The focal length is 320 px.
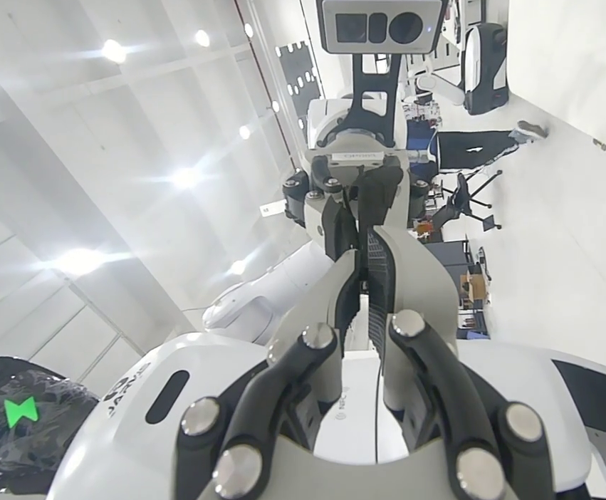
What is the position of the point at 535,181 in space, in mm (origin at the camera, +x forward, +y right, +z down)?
(2036, 1708, -502)

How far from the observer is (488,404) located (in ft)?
0.22

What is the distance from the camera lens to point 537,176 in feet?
6.57

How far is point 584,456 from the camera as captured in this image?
24.6 cm

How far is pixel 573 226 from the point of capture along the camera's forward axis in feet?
5.14

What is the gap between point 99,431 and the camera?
42.0 cm

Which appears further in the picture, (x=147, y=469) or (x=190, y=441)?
(x=147, y=469)

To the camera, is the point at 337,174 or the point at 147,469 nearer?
the point at 337,174

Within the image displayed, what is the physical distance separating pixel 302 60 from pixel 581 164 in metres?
6.19

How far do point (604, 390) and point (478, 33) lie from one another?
9.117 ft

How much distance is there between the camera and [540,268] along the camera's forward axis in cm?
211.5

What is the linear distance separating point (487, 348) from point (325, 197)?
12.19 inches

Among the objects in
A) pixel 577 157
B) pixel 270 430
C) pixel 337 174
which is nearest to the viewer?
pixel 270 430

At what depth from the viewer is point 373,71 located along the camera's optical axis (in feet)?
0.75

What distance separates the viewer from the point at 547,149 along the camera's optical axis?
1817 millimetres

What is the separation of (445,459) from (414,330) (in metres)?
0.03

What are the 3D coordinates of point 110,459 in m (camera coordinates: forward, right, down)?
(0.394, -0.202, 0.227)

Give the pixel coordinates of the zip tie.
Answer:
(377,419)
